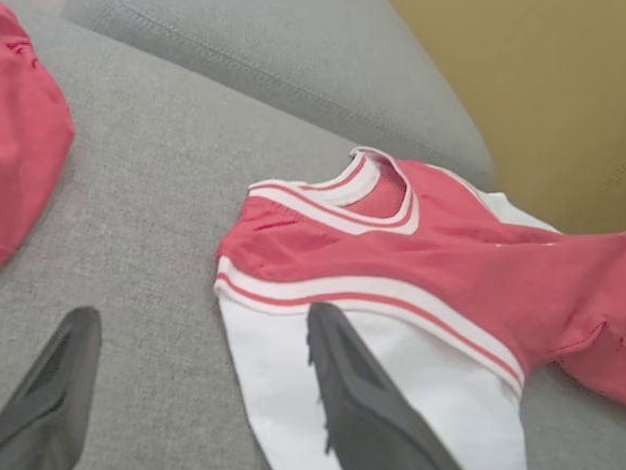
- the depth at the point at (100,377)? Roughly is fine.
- The point at (100,377) has a depth from the camera of 15 centimeters.
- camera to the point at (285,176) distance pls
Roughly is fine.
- The point at (285,176) appears at a camera distance of 31 centimeters.
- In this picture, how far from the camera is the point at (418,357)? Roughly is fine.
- Looking through the camera, the point at (418,357) is about 21 centimeters away.
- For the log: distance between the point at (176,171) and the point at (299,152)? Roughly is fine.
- The point at (176,171) and the point at (299,152) are 11 centimeters apart.
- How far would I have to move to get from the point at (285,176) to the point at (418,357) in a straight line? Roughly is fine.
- From the point at (285,176) to the point at (418,357) it is 14 centimeters.
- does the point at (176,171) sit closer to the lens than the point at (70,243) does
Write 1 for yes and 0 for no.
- 0
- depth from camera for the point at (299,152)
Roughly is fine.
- In camera coordinates, the point at (299,152) has a depth of 35 centimeters.
